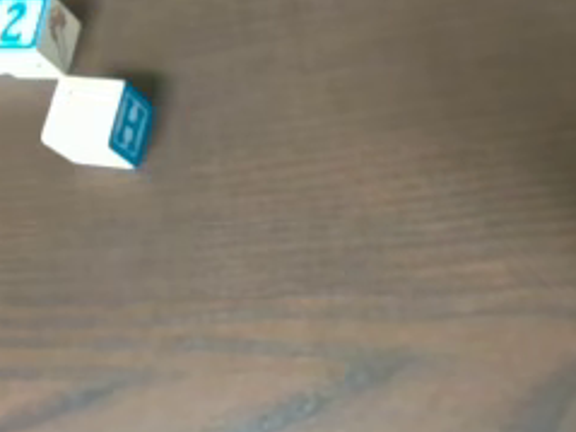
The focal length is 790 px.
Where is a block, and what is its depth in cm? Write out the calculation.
Position in the image: (95, 131)
Edges: (52, 109), (148, 133)
Span in pixels = √((148 − 52)² + (133 − 109)²) = 99 px
True span ≈ 4.0 cm
Depth = focal length × true span ÷ span in pixels = 790 × 4.0 ÷ 99 = 31.9 cm
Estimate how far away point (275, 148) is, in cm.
33.2
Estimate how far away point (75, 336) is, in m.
0.317
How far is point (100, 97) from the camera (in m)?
0.322
